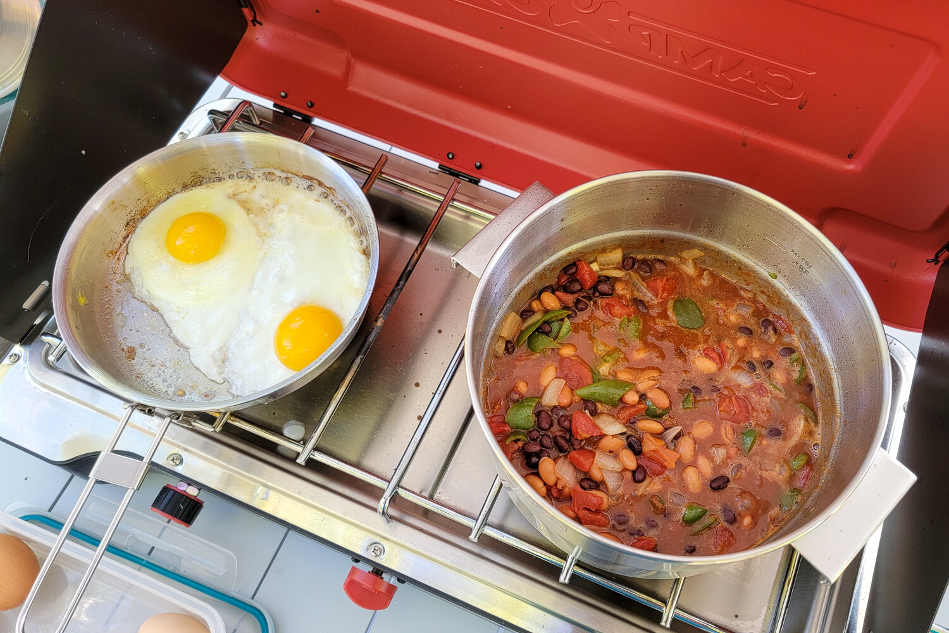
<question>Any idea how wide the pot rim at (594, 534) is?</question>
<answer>It measures about 20.3 cm.</answer>
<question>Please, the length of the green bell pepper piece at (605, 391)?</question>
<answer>around 3.4 cm</answer>
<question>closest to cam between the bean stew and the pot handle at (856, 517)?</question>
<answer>The pot handle is the nearer one.</answer>
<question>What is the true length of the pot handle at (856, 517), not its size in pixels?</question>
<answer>Approximately 6.7 cm.</answer>
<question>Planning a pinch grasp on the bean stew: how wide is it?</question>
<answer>roughly 20.5 cm</answer>
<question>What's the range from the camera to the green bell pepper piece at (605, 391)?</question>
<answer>43.4 cm.</answer>
